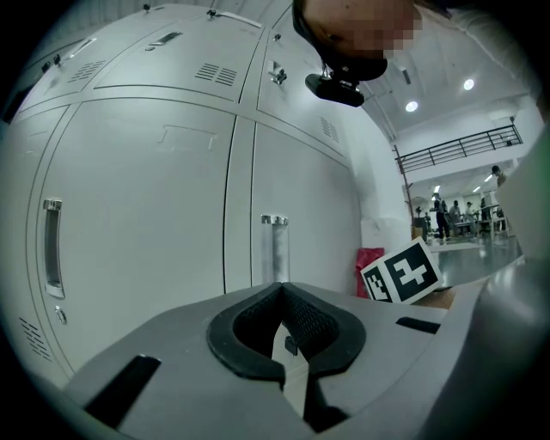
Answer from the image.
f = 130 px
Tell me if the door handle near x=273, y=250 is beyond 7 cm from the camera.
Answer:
yes
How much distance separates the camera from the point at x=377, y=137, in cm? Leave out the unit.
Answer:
32
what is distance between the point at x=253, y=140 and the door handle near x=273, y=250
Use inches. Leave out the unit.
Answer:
6
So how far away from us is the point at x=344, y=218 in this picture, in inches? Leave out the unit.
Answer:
10
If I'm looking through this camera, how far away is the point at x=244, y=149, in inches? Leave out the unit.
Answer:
6
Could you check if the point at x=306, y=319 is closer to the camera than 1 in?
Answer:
no
